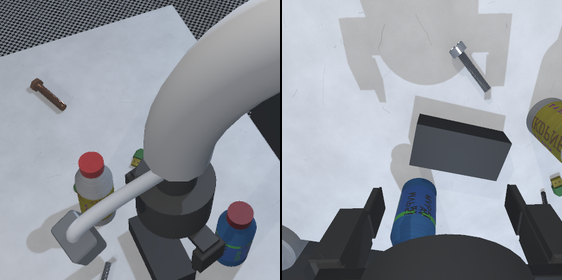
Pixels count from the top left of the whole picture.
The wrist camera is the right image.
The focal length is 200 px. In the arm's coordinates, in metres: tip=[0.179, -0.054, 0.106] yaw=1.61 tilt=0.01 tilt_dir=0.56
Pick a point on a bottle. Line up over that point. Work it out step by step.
Bottle: at (415, 211)
Where the gripper would land: (443, 155)
Gap right in the picture ≈ -0.031 m
Gap up in the picture ≈ -0.051 m
Picture right, in the arm's axes = (cos(yaw), sin(yaw)) = (cos(1.61), sin(1.61)) = (-0.039, 0.999)
Picture up, in the arm's axes = (-sin(yaw), cos(yaw)) = (-0.999, -0.039)
Move = gap right × picture right + gap up × picture up = -0.031 × (-0.039, 0.999) + (-0.051) × (-0.999, -0.039) = (0.052, -0.029) m
New position = tip + move = (0.179, -0.054) + (0.052, -0.029) = (0.231, -0.083) m
Distance to move = √(0.052² + (-0.029)²) = 0.060 m
Already lined up (within 0.02 m)? 0.060 ≥ 0.02, so no
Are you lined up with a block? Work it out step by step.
Block: at (458, 148)
Where the gripper would land: (443, 155)
Gap right in the picture ≈ 0.015 m
Gap up in the picture ≈ 0.008 m
Picture right, in the arm's axes = (cos(yaw), sin(yaw)) = (cos(1.61), sin(1.61)) = (-0.039, 0.999)
Picture up, in the arm's axes = (-sin(yaw), cos(yaw)) = (-0.999, -0.039)
Move = gap right × picture right + gap up × picture up = 0.015 × (-0.039, 0.999) + 0.008 × (-0.999, -0.039) = (-0.009, 0.015) m
New position = tip + move = (0.179, -0.054) + (-0.009, 0.015) = (0.170, -0.039) m
Distance to move = √((-0.009)² + 0.015²) = 0.017 m
Lined up (within 0.02 m)? 0.017 < 0.02, so yes
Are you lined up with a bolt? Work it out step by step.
Bolt: at (469, 64)
Where the gripper would land: (443, 155)
Gap right in the picture ≈ 0.026 m
Gap up in the picture ≈ 0.085 m
Picture right, in the arm's axes = (cos(yaw), sin(yaw)) = (cos(1.61), sin(1.61)) = (-0.039, 0.999)
Picture up, in the arm's axes = (-sin(yaw), cos(yaw)) = (-0.999, -0.039)
Move = gap right × picture right + gap up × picture up = 0.026 × (-0.039, 0.999) + 0.085 × (-0.999, -0.039) = (-0.086, 0.023) m
New position = tip + move = (0.179, -0.054) + (-0.086, 0.023) = (0.093, -0.031) m
Distance to move = √((-0.086)² + 0.023²) = 0.089 m
Lined up (within 0.02 m)? 0.089 ≥ 0.02, so no
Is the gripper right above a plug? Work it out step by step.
Plug: at (558, 186)
Where the gripper would land: (443, 155)
Gap right in the picture ≈ 0.148 m
Gap up in the picture ≈ -0.065 m
Picture right, in the arm's axes = (cos(yaw), sin(yaw)) = (cos(1.61), sin(1.61)) = (-0.039, 0.999)
Picture up, in the arm's axes = (-sin(yaw), cos(yaw)) = (-0.999, -0.039)
Move = gap right × picture right + gap up × picture up = 0.148 × (-0.039, 0.999) + (-0.065) × (-0.999, -0.039) = (0.059, 0.150) m
New position = tip + move = (0.179, -0.054) + (0.059, 0.150) = (0.238, 0.096) m
Distance to move = √(0.059² + 0.150²) = 0.161 m
Lined up (within 0.02 m)? 0.161 ≥ 0.02, so no
